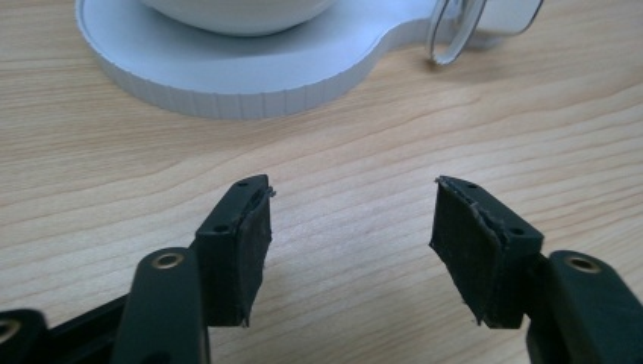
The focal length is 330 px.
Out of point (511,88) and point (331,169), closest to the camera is point (331,169).
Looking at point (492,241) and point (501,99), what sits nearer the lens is point (492,241).
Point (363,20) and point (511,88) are 9.4 centimeters apart.
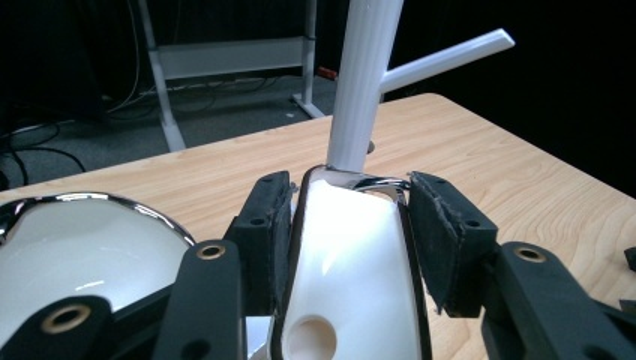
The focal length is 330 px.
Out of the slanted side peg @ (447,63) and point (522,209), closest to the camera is the slanted side peg @ (447,63).
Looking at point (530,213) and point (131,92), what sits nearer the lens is point (530,213).
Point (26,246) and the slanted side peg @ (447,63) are 23.3 centimeters apart.
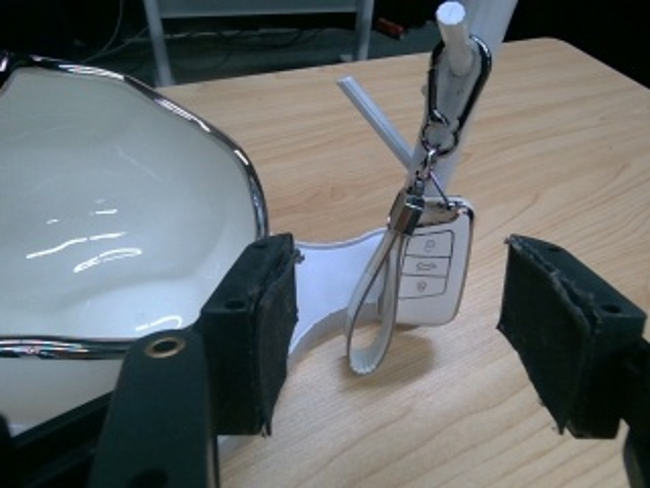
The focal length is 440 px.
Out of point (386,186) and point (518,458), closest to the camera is point (518,458).
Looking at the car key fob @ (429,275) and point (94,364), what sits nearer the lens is point (94,364).
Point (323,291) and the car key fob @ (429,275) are 6.0 centimeters apart.
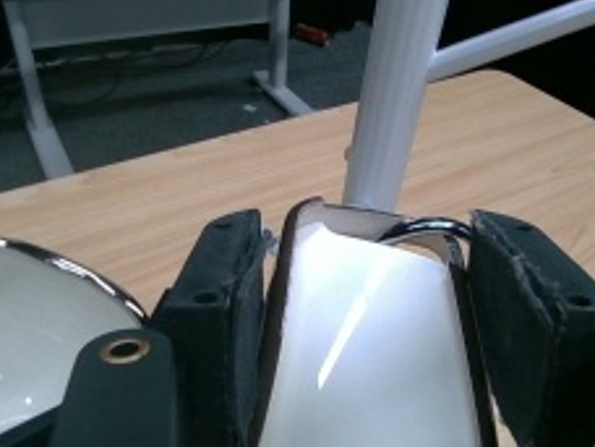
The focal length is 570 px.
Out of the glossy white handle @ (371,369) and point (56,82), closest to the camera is the glossy white handle @ (371,369).
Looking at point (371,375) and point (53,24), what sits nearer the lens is point (371,375).
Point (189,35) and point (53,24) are 64.5 centimeters apart.
